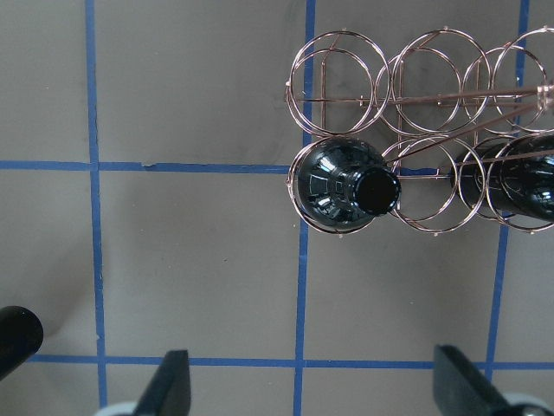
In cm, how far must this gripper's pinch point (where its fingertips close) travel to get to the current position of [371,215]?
8.8

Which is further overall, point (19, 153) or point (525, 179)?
point (19, 153)

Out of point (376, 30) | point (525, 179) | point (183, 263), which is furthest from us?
point (183, 263)

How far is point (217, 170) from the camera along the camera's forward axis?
466 millimetres

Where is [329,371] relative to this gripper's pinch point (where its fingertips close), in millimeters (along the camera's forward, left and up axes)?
(343, -49, -148)

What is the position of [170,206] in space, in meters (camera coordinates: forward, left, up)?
(0.471, 0.131, -0.001)

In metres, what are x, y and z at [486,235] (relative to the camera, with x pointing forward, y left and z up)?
(0.479, -0.246, -0.036)

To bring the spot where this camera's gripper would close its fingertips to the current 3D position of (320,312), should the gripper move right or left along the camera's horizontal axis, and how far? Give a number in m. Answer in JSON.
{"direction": "right", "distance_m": 0.037}

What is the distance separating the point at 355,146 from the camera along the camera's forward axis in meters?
0.306

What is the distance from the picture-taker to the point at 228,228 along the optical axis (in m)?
0.476

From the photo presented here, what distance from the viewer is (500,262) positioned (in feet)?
1.587

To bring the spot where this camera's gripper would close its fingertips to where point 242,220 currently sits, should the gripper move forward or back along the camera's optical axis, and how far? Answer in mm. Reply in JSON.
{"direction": "forward", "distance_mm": 315}

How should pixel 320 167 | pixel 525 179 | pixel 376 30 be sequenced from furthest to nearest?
pixel 376 30
pixel 525 179
pixel 320 167

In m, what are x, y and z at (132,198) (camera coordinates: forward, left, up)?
(0.470, 0.175, 0.008)

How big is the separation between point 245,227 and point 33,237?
0.831 feet

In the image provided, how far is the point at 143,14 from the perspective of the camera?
0.440 m

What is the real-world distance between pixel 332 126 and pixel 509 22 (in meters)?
0.228

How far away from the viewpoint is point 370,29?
44.6 centimetres

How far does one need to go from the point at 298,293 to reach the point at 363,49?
0.962 feet

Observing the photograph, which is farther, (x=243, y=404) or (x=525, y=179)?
(x=243, y=404)

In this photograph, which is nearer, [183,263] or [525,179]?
[525,179]

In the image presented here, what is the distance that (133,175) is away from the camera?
1.528 feet

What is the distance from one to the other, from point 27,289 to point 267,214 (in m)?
0.307

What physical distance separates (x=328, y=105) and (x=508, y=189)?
20.9 centimetres

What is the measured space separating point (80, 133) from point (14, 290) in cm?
21.1

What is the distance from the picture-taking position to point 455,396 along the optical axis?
0.416ft

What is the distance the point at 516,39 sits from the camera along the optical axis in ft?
1.455
